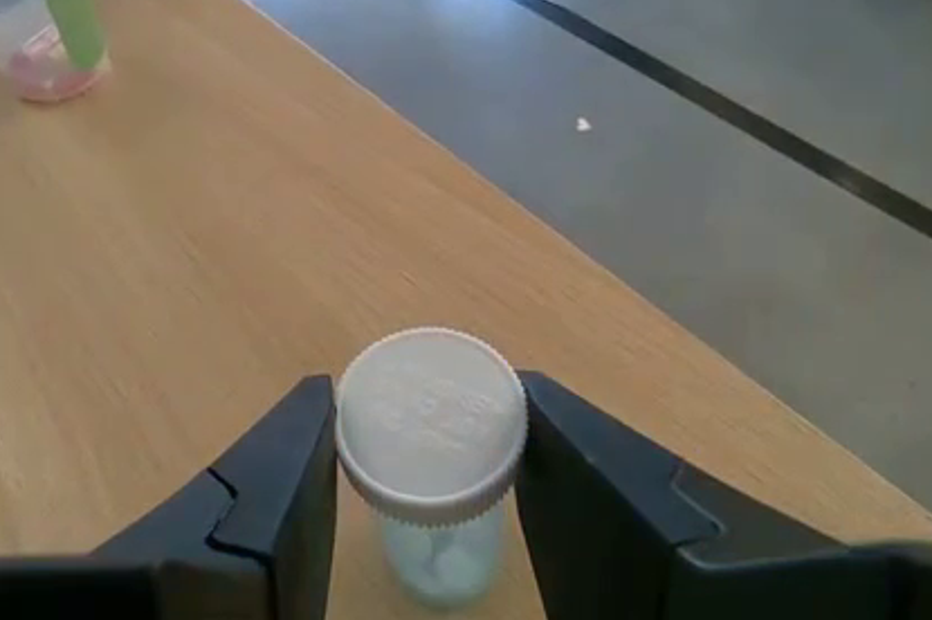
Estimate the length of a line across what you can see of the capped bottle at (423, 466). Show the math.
Physical size: about 2.1 cm
Opposite edges: (344, 466), (517, 466)
Size in the image = 517 - 344 = 173 px
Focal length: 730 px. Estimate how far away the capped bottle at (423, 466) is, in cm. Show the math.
Depth = focal length * physical size / size in the image = 730 * 2.1 / 173 = 8.9 cm
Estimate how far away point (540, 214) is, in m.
1.514
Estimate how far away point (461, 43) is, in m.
1.871
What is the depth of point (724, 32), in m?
1.849
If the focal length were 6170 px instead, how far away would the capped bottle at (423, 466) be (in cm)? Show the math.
Depth = focal length * physical size / size in the image = 6170 * 2.1 / 173 = 74.9 cm
